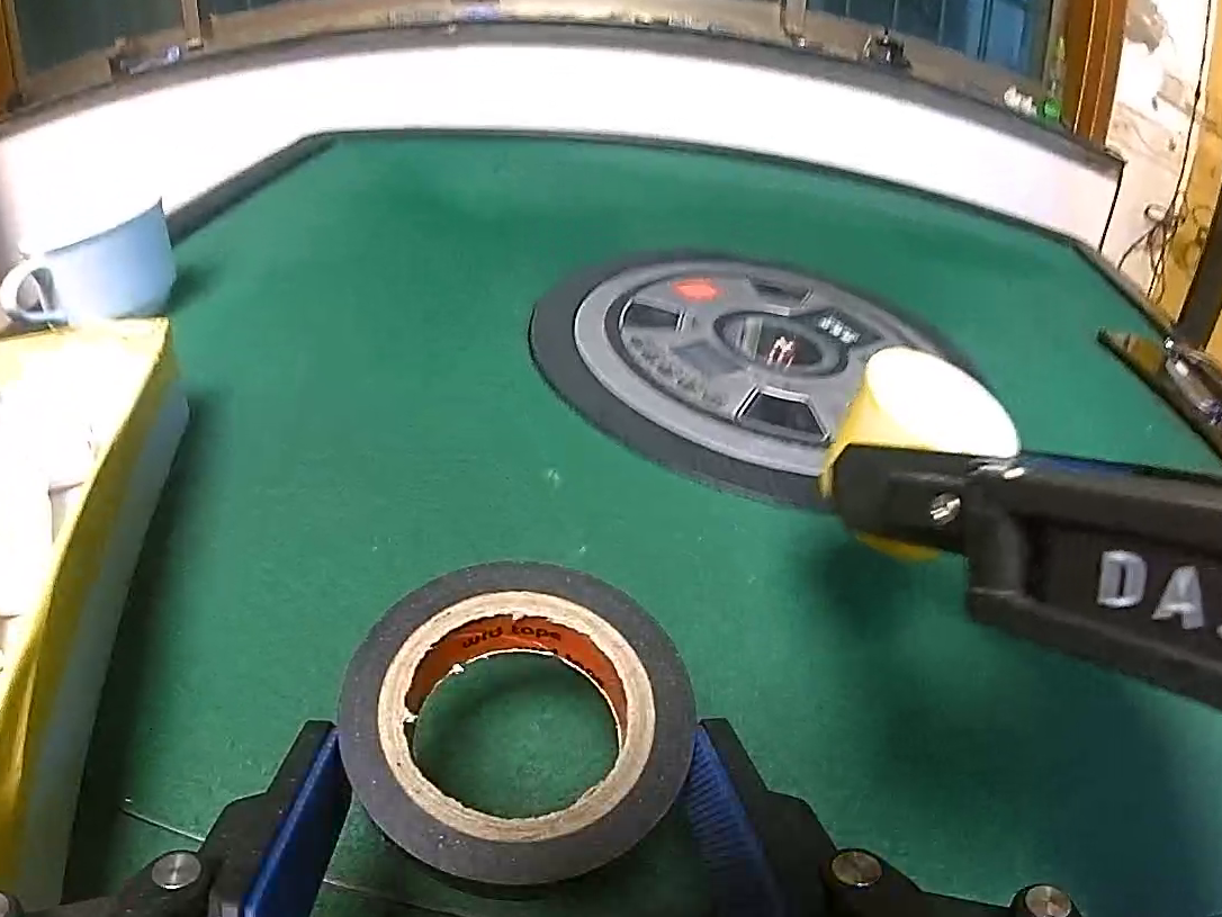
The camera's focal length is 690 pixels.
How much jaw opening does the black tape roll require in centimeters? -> 5.9 centimeters
